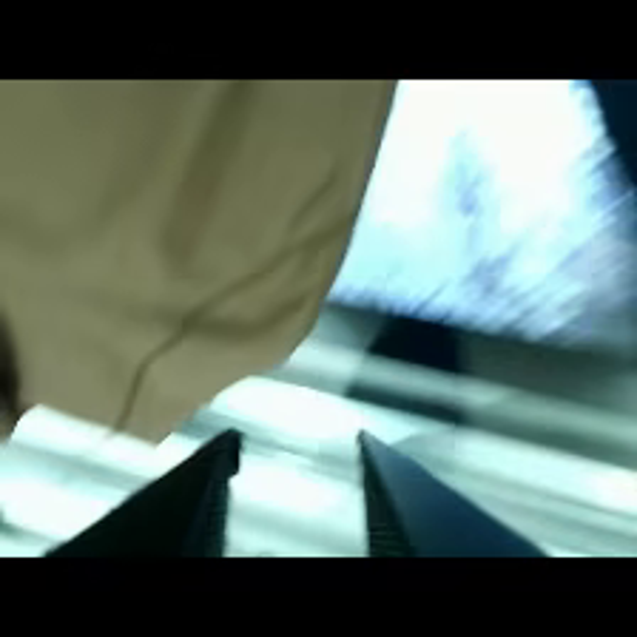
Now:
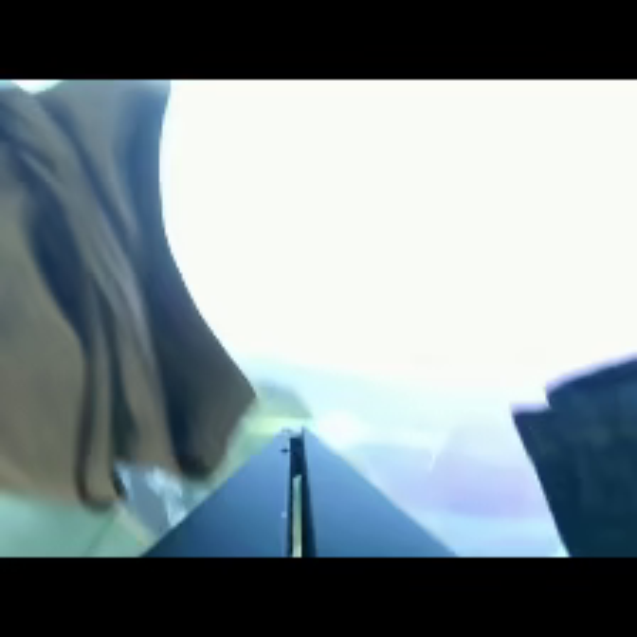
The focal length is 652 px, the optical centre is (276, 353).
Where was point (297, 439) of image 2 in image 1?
on the gripper
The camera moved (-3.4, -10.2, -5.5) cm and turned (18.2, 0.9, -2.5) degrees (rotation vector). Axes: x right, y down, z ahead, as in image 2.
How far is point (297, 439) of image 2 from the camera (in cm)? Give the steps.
Same point in image 1: it moves with the camera, so can't triangulate
Depth ~ 15.7 cm
